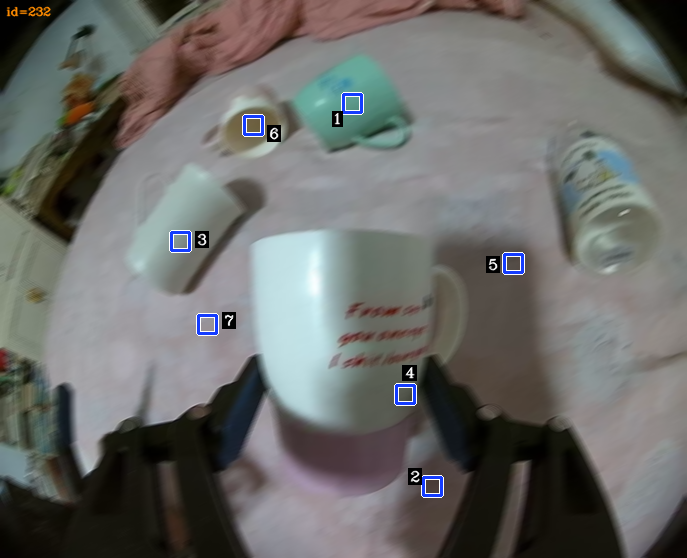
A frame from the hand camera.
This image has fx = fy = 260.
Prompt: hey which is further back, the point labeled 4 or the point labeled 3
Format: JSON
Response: {"value": "point labeled 3"}

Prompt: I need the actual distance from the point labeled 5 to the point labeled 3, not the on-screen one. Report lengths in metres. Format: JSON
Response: {"value_m": 0.270}

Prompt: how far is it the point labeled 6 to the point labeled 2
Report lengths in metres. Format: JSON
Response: {"value_m": 0.393}

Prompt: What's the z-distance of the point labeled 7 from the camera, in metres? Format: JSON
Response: {"value_m": 0.216}

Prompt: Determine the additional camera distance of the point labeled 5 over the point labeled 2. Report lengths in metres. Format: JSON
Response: {"value_m": 0.042}

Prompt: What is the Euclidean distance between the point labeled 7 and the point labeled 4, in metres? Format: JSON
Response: {"value_m": 0.193}

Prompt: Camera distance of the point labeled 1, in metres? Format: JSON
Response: {"value_m": 0.198}

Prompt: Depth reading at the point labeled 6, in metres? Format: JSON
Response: {"value_m": 0.270}

